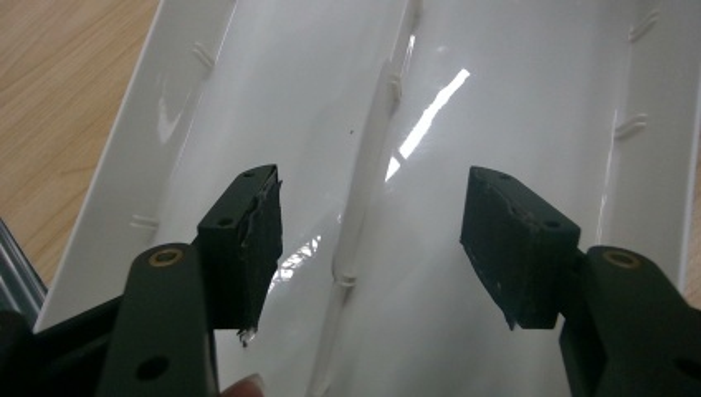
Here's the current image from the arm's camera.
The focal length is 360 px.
How far is the shallow white tray at x=531, y=100 from point x=620, y=154 (centimeters)? Answer: roughly 3.7 cm
How far is point x=683, y=50 from point x=572, y=212 (centimeters)? Answer: roughly 6.4 cm
How far is point x=460, y=93 from point x=366, y=156 (centimeters)? Answer: roughly 4.5 cm
How far is point x=333, y=91 from point x=620, y=260 (centimeters)? Answer: roughly 11.4 cm
Which of the two, point x=366, y=156 or point x=620, y=260, is further from the camera? Answer: point x=366, y=156
What depth does the camera see the shallow white tray at x=531, y=100 at (centimeters)? Answer: roughly 13.6 cm
How far away from the viewer does point x=620, y=154 sit (centimeters)? Answer: roughly 12.8 cm
what is distance of point x=572, y=212 to the camera
In centimeters, please. Answer: roughly 12.7 cm
